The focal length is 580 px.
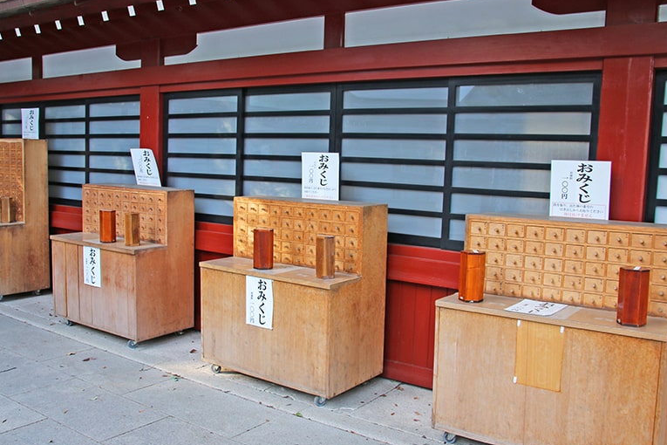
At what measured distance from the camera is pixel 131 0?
5.31 meters

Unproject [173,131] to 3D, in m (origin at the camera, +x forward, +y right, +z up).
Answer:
(6.45, -1.79, 1.02)

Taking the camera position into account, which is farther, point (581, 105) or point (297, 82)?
point (297, 82)

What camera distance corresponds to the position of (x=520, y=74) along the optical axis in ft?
14.0

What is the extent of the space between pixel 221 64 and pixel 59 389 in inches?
131

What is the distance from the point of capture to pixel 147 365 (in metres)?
5.07

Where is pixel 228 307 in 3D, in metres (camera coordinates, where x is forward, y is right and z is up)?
(4.72, -0.86, -0.70)

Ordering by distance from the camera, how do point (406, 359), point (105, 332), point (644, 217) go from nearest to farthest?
1. point (644, 217)
2. point (406, 359)
3. point (105, 332)

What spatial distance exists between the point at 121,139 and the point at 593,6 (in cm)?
529

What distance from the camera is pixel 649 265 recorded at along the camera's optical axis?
3.42 metres

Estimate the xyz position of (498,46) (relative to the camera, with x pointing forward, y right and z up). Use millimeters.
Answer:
(4241, 1196, 1275)

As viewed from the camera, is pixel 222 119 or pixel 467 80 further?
pixel 222 119

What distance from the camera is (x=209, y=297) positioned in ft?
15.9

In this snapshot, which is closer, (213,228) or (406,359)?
(406,359)

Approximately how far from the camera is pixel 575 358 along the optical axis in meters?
3.28

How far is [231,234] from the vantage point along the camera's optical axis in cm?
586

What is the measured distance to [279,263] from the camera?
4.89 m

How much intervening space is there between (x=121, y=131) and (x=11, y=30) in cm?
160

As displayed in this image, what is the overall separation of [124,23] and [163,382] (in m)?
3.88

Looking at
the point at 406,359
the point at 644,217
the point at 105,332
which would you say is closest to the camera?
the point at 644,217

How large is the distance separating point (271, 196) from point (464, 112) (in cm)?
193

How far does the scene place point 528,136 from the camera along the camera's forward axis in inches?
168

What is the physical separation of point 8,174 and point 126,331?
10.8 feet
